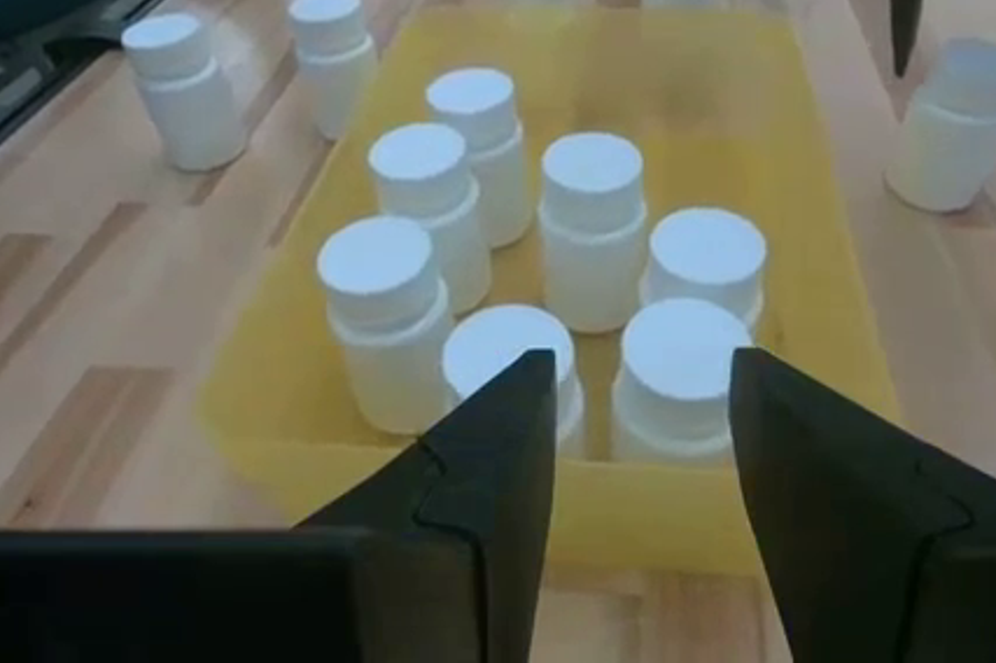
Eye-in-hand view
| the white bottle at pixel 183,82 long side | 76 millimeters |
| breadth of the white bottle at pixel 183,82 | 39 millimeters |
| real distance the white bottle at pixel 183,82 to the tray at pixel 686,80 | 247 millimeters |
